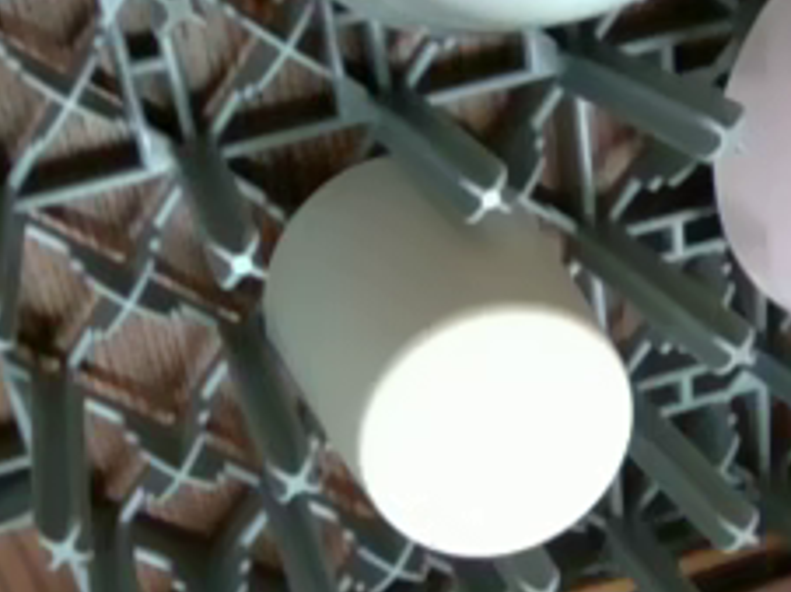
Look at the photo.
How wide do my fingers need to spread to hold the white cup at (446,352)? I need it in inches.
about 2.3 inches
The white cup at (446,352): how long? I need it in inches.
about 3.7 inches
I want to know how far the white cup at (446,352) is from the camera. I need it in inches.
about 8.5 inches
